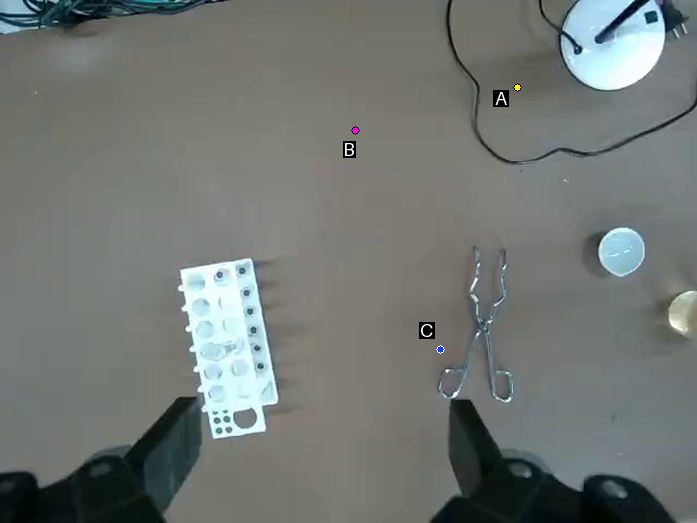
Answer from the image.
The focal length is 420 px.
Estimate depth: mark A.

~59.9 centimeters.

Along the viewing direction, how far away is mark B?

~60.6 centimeters.

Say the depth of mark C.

~62.8 centimeters.

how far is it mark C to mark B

~34.3 centimeters.

